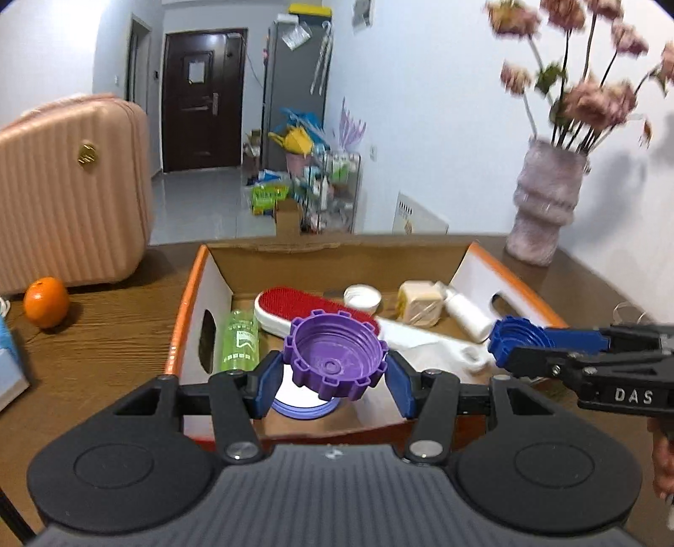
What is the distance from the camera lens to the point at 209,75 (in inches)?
131.88

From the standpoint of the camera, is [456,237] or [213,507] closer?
[213,507]

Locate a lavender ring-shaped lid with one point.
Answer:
(301, 406)

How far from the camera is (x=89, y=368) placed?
22.6cm

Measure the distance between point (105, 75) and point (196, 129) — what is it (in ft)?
6.914

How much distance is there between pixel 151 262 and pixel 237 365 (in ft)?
0.910

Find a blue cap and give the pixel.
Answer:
(516, 341)

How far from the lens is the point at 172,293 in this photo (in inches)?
13.56

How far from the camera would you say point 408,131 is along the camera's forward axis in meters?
1.343

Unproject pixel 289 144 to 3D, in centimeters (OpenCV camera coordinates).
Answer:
(-37.5, -110.2, 236.1)

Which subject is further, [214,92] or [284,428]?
[214,92]

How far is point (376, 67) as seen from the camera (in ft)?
5.041

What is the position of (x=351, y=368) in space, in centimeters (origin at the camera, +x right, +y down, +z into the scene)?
(0.8, 4.4, 15.5)

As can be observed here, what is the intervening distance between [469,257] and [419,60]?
4.124ft

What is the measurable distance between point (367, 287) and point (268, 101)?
8.678 ft

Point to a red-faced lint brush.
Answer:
(306, 310)

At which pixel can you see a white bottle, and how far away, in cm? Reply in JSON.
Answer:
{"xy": [468, 315], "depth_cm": 32.4}

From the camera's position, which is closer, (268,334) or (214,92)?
(268,334)

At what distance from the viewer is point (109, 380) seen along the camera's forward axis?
22.1 centimetres

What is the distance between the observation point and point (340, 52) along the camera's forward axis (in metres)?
2.032

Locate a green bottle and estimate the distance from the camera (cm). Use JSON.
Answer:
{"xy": [239, 341], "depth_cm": 24.7}

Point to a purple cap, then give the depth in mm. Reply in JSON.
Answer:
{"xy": [335, 357], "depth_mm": 159}

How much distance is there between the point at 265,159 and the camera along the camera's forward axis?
9.021 feet
